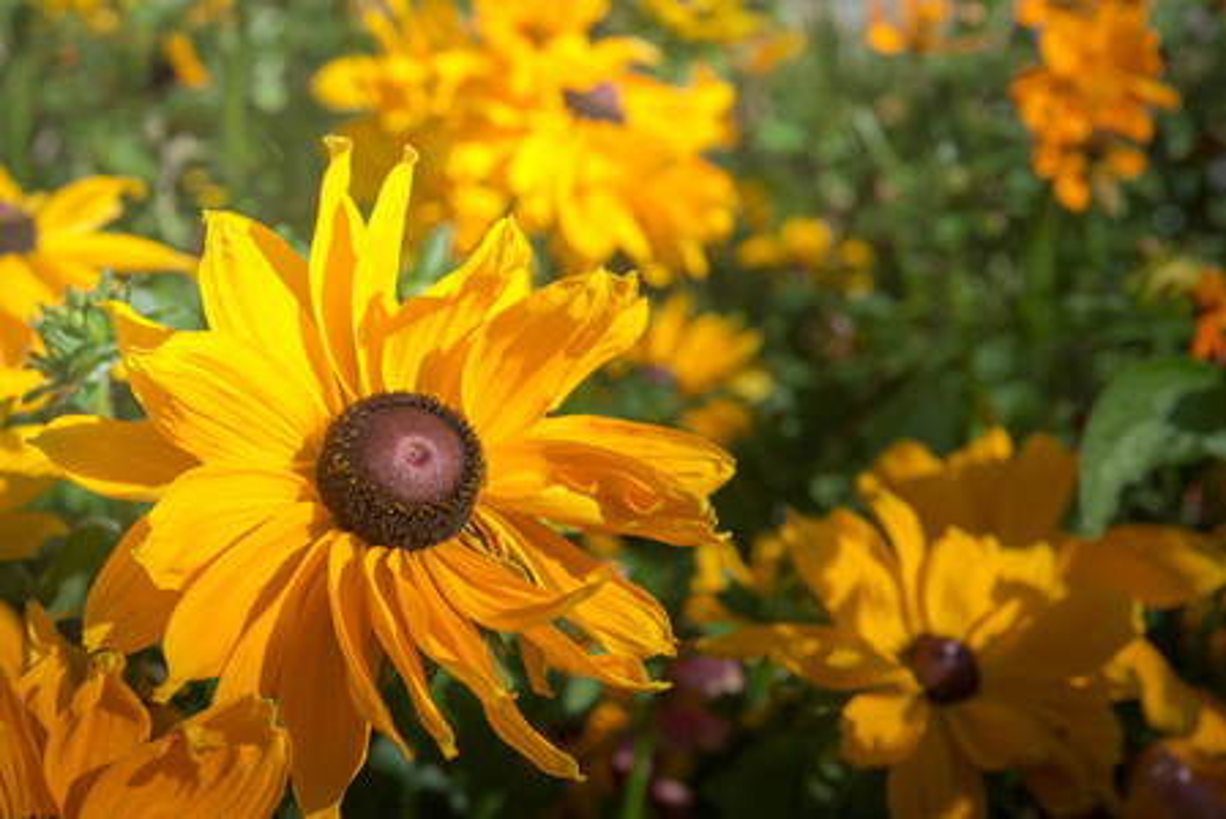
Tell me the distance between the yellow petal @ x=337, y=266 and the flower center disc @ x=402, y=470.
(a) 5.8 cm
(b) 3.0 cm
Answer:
(b)
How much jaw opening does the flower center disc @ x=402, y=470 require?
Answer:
2.2 cm
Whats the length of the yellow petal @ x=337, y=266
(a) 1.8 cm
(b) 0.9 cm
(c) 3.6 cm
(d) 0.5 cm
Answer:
(c)
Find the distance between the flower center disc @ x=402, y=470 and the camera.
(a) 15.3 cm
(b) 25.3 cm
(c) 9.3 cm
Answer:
(b)
